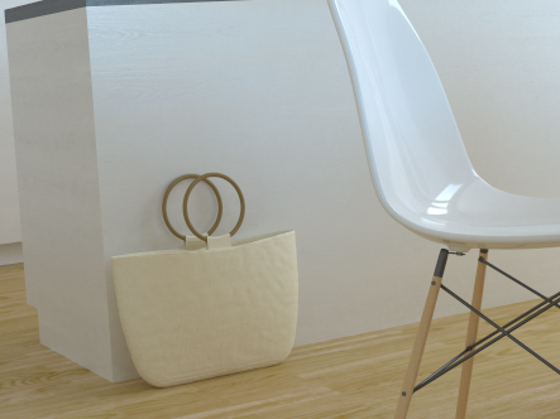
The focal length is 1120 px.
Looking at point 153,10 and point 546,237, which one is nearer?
point 546,237

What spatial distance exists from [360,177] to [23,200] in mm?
947

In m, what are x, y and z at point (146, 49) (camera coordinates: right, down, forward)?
(-0.32, -0.39, 2.68)

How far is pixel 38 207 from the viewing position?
303 cm

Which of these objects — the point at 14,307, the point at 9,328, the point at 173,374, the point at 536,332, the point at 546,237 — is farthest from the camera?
the point at 14,307

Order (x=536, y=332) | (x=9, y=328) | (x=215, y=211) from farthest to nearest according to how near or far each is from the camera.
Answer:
(x=9, y=328) > (x=536, y=332) > (x=215, y=211)

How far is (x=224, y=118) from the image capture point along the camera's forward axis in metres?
2.82

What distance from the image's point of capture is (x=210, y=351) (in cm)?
268

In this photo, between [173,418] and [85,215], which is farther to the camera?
[85,215]

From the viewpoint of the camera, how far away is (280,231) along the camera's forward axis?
2.87 meters

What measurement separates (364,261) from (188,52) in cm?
77

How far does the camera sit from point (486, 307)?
10.9ft

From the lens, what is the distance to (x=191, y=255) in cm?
263

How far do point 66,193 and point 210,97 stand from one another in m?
0.45

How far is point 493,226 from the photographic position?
194 cm

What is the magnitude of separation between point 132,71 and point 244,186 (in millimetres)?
428

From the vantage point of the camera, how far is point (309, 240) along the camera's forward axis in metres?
2.98

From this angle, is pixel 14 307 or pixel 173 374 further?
pixel 14 307

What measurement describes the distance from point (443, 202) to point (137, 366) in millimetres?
958

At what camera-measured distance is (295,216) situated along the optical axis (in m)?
2.95

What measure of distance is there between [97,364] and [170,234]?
373 millimetres

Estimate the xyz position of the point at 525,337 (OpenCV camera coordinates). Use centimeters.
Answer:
(62, 33, 298)

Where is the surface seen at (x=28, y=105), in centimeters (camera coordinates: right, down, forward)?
(-69, -28, 301)
